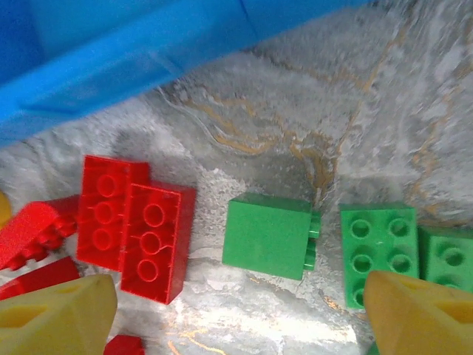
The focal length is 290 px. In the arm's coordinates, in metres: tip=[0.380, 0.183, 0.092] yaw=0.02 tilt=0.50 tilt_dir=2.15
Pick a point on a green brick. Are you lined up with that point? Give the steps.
Green brick: pixel (267, 235)
Where the gripper would land: (264, 252)
Error right in the image ≈ 0.001 m
Error up in the image ≈ 0.008 m
Image right, in the arm's axes = (cos(yaw), sin(yaw)) = (cos(0.02), sin(0.02)) = (1.000, 0.020)
Image up, in the arm's axes = (-sin(yaw), cos(yaw)) = (-0.020, 1.000)
Move = error right * image right + error up * image up = 0.001 * (1.000, 0.020) + 0.008 * (-0.020, 1.000) = (0.001, 0.008) m
New position = tip + move = (0.380, 0.183) + (0.001, 0.008) = (0.381, 0.191) m
Distance to move = sqrt(0.001^2 + 0.008^2) = 0.008 m
Lined up (within 0.02 m)? 0.008 < 0.02, so yes
